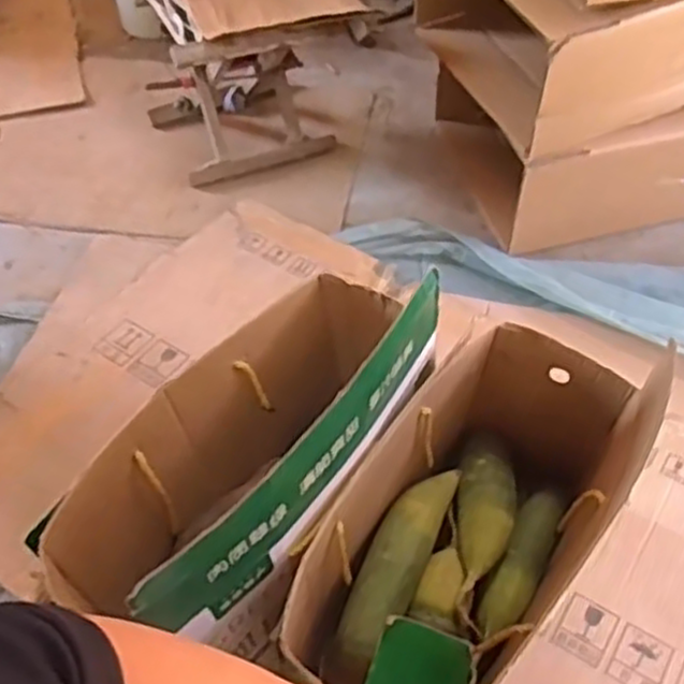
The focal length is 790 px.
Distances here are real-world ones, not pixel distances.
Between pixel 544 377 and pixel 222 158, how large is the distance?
2.458 feet

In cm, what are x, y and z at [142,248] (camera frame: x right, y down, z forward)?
(-29.8, -14.0, 121.7)

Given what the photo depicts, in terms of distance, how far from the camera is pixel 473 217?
125.8 centimetres

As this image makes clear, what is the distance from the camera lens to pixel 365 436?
65.9 centimetres

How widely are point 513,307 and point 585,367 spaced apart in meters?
0.393

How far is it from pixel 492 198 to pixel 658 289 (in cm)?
32.3

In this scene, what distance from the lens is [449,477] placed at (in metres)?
0.798

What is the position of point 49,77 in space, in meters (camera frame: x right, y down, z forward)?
(-0.525, -0.479, 1.483)

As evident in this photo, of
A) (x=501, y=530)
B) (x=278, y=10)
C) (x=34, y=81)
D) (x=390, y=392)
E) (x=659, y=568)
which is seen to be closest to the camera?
(x=390, y=392)

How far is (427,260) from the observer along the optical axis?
116.0 centimetres

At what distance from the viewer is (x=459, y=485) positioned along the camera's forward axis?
800mm

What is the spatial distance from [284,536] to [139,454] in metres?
0.173

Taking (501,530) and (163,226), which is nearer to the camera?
(501,530)

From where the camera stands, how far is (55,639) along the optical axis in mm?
315

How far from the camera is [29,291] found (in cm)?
119.2

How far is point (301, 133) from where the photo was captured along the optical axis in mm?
1331

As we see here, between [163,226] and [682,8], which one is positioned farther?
[163,226]

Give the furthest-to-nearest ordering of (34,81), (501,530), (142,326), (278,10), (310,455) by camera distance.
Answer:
(34,81)
(278,10)
(142,326)
(501,530)
(310,455)

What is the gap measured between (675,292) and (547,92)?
0.349m

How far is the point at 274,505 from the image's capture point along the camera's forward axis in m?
0.567

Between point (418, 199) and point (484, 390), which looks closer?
point (484, 390)

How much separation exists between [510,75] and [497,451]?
0.635 m

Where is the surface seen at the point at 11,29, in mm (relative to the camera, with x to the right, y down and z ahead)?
(-642, -611, 1610)
